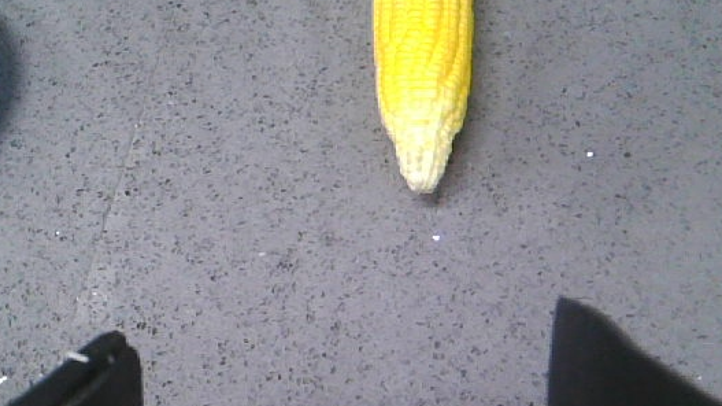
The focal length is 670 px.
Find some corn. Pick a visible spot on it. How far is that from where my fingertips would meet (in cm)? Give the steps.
Where the fingertips would meet: pixel (354, 376), depth ≈ 11.7 cm
Corn: pixel (425, 30), depth ≈ 30.4 cm
Forward = object depth - fingertip depth = 30.4 - 11.7 = 18.7 cm
Right of the fingertips ≈ 3.7 cm
Down from the fingertips ≈ -10.4 cm
Total distance = √(forward² + right² + down²) = √(18.7² + 3.7² + (-10.4)²) = 21.7 cm
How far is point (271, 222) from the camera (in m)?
0.304
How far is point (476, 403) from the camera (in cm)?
26.0
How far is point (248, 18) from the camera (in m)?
0.373
